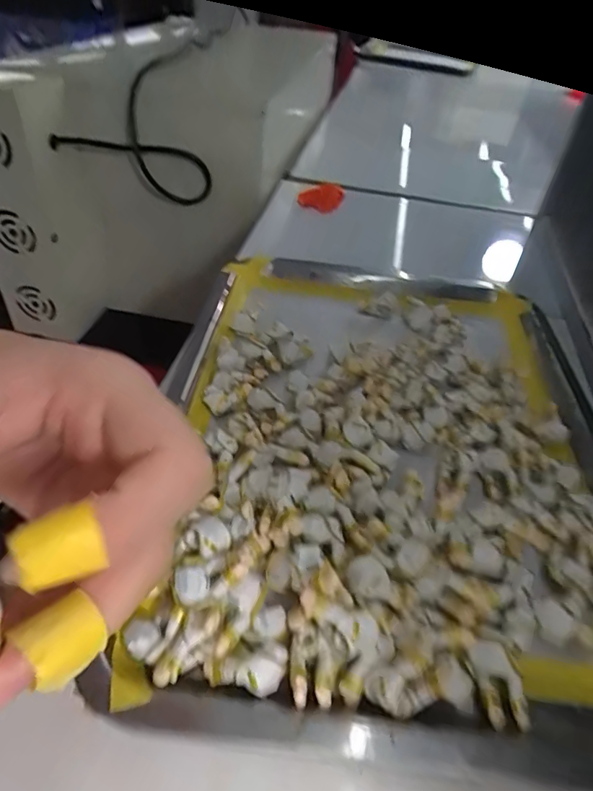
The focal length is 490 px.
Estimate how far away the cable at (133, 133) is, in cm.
52.0
